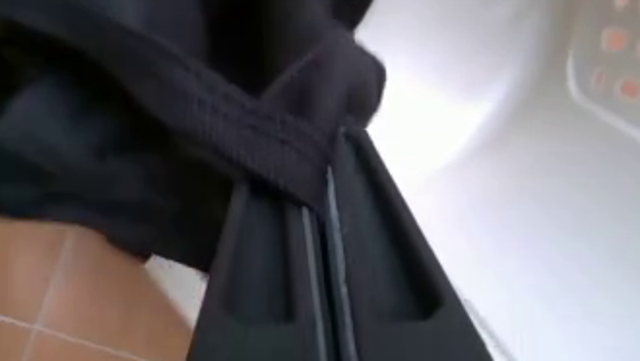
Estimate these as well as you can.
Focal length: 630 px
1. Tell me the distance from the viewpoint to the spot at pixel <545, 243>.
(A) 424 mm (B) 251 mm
(A) 424 mm
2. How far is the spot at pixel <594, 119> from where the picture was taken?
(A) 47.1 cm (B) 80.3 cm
(A) 47.1 cm
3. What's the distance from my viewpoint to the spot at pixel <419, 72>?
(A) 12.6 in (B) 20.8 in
(B) 20.8 in
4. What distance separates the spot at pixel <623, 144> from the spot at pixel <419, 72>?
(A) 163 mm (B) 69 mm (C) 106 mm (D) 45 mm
(A) 163 mm
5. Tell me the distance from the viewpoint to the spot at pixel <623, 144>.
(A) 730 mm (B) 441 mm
(B) 441 mm
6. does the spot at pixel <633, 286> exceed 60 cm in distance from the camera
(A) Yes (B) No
(B) No
